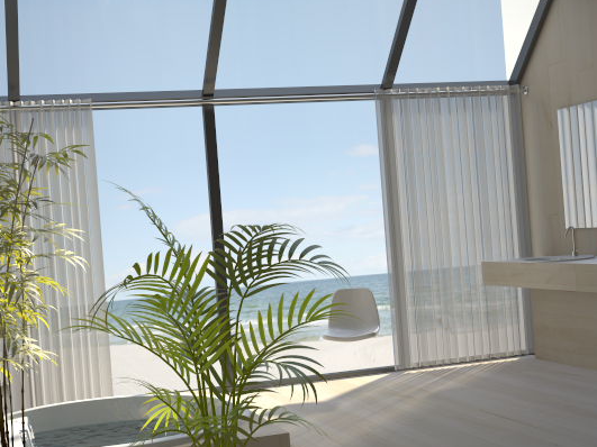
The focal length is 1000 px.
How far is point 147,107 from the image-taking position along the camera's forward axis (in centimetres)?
694

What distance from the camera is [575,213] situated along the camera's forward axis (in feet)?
23.6

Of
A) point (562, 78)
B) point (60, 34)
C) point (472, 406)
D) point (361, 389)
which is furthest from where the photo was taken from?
point (60, 34)

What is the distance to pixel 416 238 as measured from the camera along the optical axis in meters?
7.42

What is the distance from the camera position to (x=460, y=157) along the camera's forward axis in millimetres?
7531

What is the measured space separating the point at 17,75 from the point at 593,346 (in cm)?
430

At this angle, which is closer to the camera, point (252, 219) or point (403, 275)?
point (403, 275)

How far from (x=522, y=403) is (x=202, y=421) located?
10.9 ft

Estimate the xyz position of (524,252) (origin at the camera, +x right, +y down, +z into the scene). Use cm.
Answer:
(174, 22, 772)

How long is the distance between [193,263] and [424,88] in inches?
184

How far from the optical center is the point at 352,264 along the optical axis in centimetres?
1771

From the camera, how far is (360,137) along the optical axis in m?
17.7

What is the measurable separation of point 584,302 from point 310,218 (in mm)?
10862

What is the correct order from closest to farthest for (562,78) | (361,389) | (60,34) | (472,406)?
(472,406)
(361,389)
(562,78)
(60,34)

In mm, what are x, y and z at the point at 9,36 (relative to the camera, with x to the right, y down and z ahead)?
(-1836, -1189, 6282)

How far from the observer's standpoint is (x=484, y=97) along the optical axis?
764cm

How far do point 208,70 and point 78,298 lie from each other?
1805 millimetres

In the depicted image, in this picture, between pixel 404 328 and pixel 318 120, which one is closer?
pixel 404 328

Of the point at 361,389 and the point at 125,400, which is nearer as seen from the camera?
the point at 125,400

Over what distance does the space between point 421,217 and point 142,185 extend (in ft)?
34.1

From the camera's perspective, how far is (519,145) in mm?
7702

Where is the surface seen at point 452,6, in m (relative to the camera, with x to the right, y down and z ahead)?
(2.72, -3.85, 17.76)

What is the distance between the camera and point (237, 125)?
17538 mm
